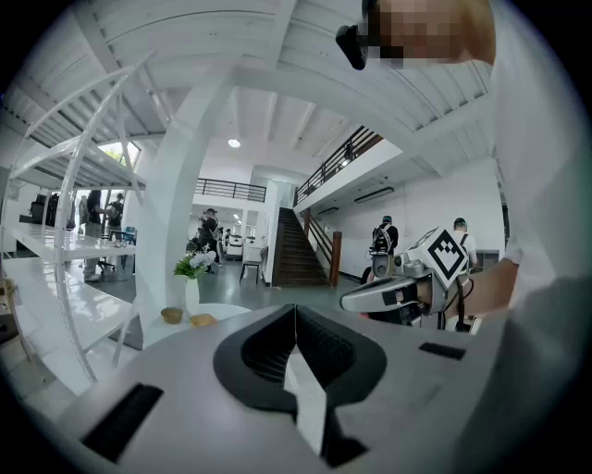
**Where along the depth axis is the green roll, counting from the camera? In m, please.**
I don't see a green roll.

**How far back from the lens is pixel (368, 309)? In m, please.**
About 0.164 metres.

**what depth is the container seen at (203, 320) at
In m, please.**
Looks like 0.574 metres.

